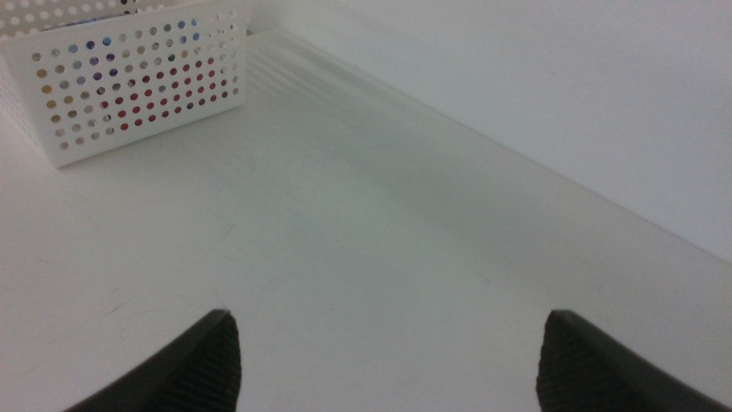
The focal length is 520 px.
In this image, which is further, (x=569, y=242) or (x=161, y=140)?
(x=161, y=140)

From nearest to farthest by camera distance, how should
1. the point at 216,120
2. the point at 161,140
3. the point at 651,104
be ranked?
the point at 651,104, the point at 161,140, the point at 216,120

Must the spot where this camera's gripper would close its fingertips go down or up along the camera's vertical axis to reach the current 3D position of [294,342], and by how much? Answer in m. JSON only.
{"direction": "down", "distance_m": 0.078}

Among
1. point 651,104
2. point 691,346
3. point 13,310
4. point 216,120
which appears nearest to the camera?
point 13,310

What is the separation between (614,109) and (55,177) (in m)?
0.58

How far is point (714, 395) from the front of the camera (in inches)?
16.13

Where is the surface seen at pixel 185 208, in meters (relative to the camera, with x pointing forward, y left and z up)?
(0.519, 0.180, -0.004)

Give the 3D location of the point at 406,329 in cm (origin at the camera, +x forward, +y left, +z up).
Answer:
(43.5, -3.4, -10.4)

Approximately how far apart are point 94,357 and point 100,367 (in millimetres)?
11

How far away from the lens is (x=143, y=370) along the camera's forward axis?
0.288 feet

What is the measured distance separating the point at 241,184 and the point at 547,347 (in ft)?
1.56

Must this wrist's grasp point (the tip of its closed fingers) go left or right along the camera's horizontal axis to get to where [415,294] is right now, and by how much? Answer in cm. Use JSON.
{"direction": "right", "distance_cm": 3.8}

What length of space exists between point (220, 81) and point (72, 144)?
0.591 feet

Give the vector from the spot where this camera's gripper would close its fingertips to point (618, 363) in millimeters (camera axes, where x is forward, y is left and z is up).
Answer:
(-28, -37, 4)

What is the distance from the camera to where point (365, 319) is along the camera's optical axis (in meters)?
0.44

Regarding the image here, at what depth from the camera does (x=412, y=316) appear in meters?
0.45

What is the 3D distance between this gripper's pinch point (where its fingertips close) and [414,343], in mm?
319

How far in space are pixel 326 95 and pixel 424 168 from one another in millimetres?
196

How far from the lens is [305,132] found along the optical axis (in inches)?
25.09

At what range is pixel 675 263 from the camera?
0.53 metres

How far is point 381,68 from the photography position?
74.9 centimetres

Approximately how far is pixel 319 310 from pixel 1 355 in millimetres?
237

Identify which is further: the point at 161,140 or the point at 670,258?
the point at 161,140

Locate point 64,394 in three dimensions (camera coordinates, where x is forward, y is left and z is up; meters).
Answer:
(0.363, 0.211, -0.132)

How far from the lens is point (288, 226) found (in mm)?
512

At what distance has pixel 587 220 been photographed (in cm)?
56.5

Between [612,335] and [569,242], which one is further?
[569,242]
